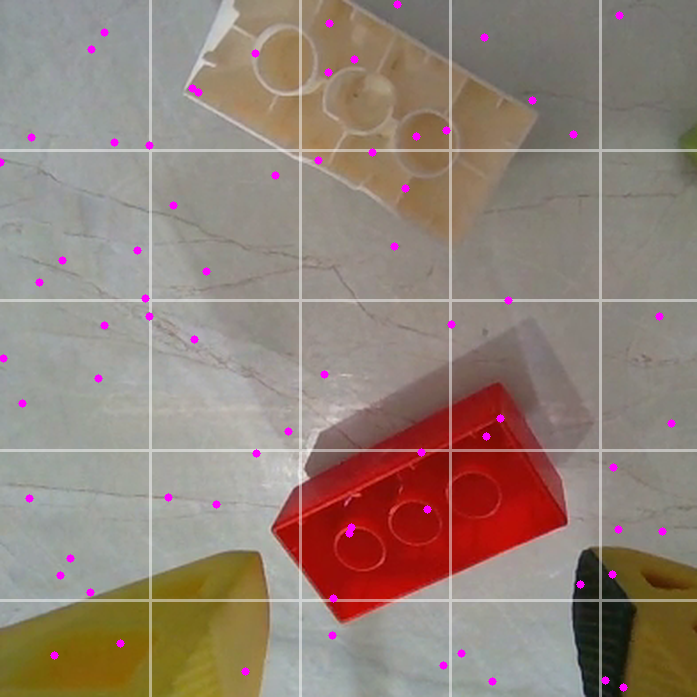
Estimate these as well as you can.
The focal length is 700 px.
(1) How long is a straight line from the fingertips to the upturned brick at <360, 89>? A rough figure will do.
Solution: 9 cm.
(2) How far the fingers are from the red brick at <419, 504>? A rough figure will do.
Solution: 7 cm.
